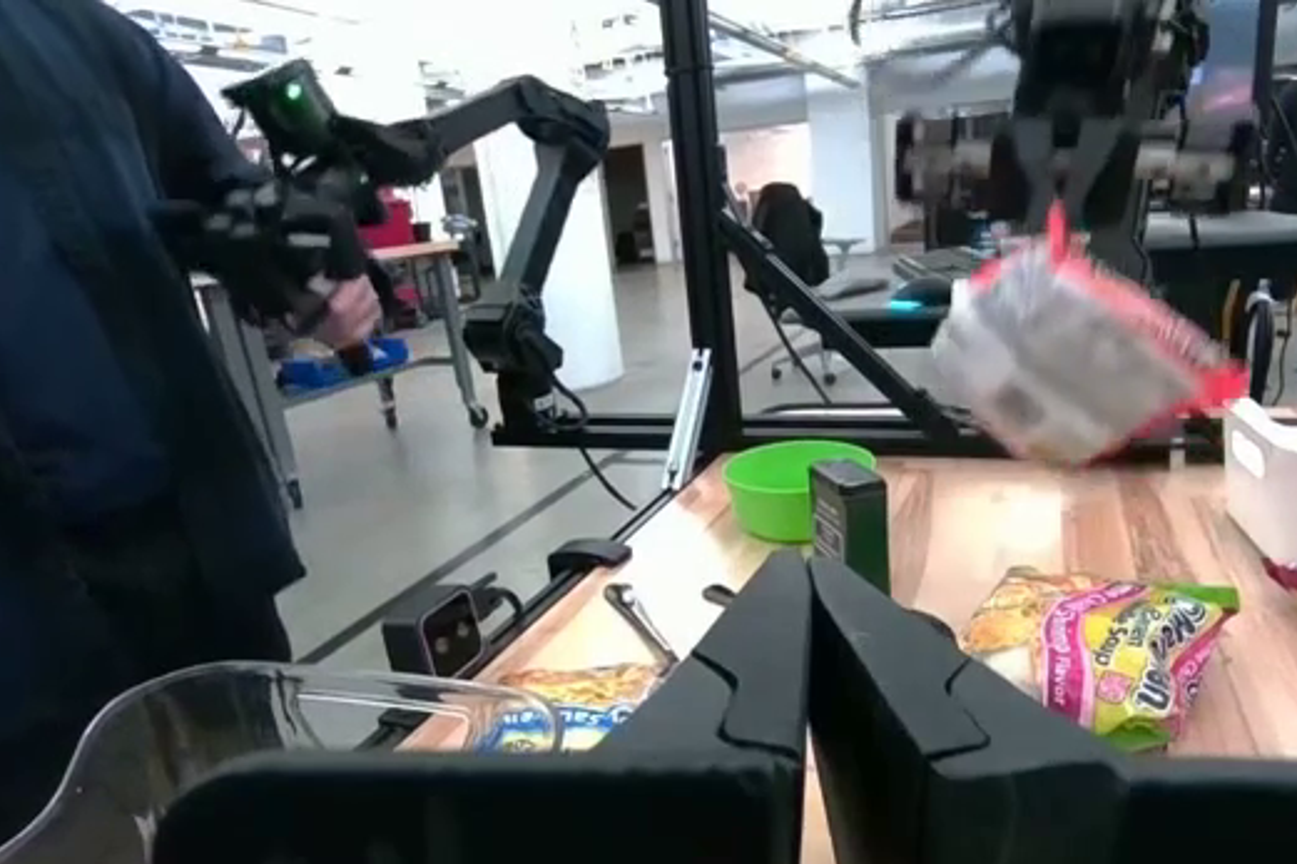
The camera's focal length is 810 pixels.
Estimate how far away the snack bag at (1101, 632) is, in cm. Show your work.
Physical span ≈ 10.1 cm
Endpoints: (1002, 585), (1198, 678)
Apparent span = √((1198 − 1002)² + (678 − 585)²) = 217 px
Distance = focal length × physical span / apparent span = 810 × 10.1 / 217 = 37.7 cm
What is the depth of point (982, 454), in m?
0.75
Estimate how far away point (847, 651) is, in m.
0.08
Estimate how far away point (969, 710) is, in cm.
6.4
